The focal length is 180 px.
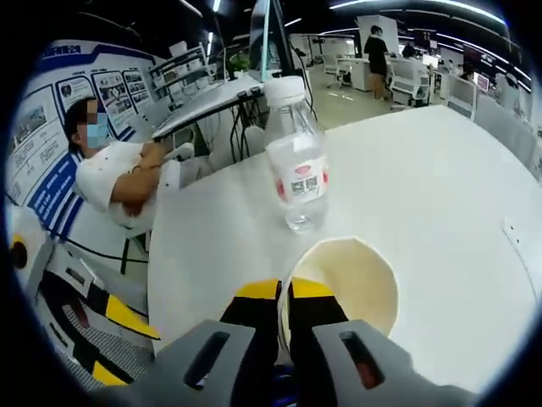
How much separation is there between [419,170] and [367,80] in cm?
391.8

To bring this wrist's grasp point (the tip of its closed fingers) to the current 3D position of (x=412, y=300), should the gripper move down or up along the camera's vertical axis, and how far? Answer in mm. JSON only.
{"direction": "down", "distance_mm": 55}

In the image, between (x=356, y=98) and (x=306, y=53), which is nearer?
(x=356, y=98)

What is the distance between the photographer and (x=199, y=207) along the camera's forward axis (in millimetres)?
300

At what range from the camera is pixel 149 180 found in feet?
1.76

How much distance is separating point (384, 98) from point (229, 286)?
3879mm

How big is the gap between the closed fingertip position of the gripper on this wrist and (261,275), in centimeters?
8.1

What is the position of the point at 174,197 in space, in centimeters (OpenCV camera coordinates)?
(-22.6, -0.2, 34.1)

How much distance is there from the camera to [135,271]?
0.23 m

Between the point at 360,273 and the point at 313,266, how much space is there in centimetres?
3.6

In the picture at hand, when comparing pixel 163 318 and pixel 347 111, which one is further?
pixel 347 111

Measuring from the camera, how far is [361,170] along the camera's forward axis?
28.5 centimetres

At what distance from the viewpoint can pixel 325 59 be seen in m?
3.30

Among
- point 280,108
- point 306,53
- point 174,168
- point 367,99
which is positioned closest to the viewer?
point 280,108

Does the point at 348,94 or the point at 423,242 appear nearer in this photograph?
the point at 423,242

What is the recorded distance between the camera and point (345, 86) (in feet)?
11.40

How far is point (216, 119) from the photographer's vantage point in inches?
54.20

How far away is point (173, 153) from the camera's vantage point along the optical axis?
33.88 inches

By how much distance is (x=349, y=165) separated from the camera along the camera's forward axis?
30.0 centimetres

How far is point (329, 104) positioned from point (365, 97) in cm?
98.1

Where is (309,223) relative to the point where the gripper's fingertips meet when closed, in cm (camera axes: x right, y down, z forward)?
(2.3, -2.7, 7.4)

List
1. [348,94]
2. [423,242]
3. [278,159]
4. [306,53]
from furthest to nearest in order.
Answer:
[306,53] > [348,94] > [423,242] > [278,159]

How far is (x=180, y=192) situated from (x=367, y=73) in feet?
13.37

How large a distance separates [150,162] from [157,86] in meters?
4.22

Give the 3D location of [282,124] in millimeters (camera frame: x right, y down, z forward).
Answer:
(3, -58, 133)

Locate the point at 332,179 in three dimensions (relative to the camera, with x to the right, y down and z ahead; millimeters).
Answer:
(87, -31, 283)

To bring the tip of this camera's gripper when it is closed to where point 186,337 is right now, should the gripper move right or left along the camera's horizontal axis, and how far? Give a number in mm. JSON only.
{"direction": "left", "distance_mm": 47}
